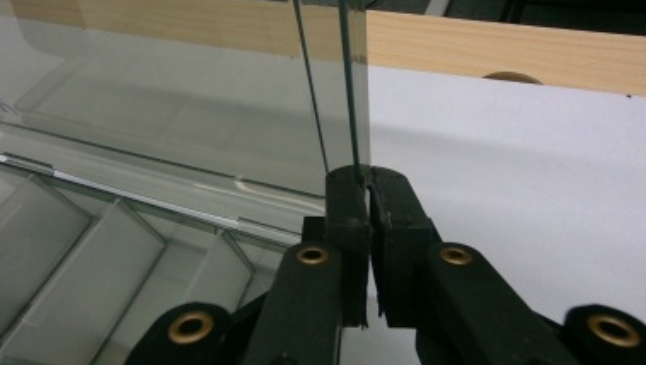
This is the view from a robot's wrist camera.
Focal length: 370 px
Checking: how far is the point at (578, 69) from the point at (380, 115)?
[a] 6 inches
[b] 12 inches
[a]
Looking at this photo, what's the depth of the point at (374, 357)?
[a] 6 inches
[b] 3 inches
[a]
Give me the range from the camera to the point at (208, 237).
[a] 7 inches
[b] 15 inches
[a]
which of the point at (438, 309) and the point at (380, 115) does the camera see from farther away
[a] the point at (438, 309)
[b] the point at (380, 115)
[b]
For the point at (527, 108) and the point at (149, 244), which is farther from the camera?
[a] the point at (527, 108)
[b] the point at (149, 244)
[a]
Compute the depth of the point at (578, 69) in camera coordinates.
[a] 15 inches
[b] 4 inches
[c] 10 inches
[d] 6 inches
[c]
